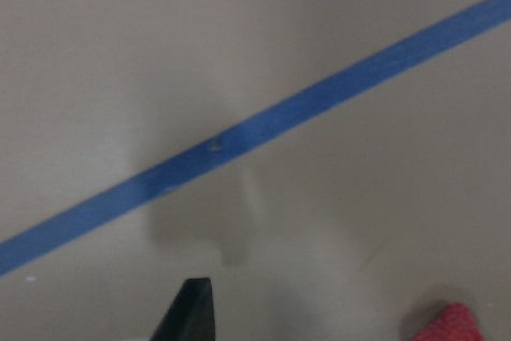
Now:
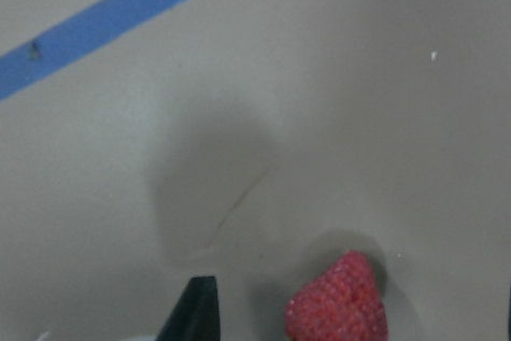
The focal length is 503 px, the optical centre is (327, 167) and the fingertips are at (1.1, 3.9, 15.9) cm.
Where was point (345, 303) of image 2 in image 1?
out of view
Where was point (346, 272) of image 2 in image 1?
[459, 322]
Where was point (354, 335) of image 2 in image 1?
out of view
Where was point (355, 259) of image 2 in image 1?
[462, 310]
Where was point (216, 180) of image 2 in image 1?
[350, 246]
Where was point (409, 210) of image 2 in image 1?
[499, 266]
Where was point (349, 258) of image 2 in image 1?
[456, 309]
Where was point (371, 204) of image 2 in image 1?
[470, 263]
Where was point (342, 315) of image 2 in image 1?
out of view
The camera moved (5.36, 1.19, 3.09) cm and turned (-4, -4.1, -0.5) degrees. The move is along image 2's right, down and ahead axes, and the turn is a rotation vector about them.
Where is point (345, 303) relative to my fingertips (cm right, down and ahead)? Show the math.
Match in image 1: out of view, so can't triangulate
Estimated depth ≈ 14.2 cm
Right of the camera = (x − centre x) × depth / focal length = (345 − 327) × 14.2 / 503 = 0.5 cm
Down from the camera = (y − centre y) × depth / focal length = (303 − 167) × 14.2 / 503 = 3.8 cm
From the fingertips = (right, down, depth) − fingertips = (0.5, 3.8, 14.2) − (1.1, 3.9, 15.9) = (-0.6, -0.1, -1.7) cm
If I closed now, would that point be between the fingertips? yes
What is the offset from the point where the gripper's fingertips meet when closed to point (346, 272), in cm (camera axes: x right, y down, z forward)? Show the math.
Match in image 1: (459, 322)
Lens distortion: small
Without the rotation = (459, 322) rotated by (4, 4.1, 0.5) degrees = (494, 288)
Shift in x = 494 − 346 = 148 px
Pixels from centre = 494 − 327 = 167 px
Depth = (focal length × move right − pixels from centre × move ahead) / shift = (503 × 5.36 − 167 × 3.09) / 148 = (2696.08 − 516.03) / 148 = 2180.05 / 148 = 14.7 cm
Right of the camera = (x − centre x) × depth / focal length = (346 − 327) × 14.7 / 503 = 0.6 cm
Down from the camera = (y − centre y) × depth / focal length = (272 − 167) × 14.7 / 503 = 3.1 cm
From the fingertips = (right, down, depth) − fingertips = (0.6, 3.1, 14.7) − (1.1, 3.9, 15.9) = (-0.5, -0.8, -1.2) cm
If I closed now, would that point be between the fingertips? maybe
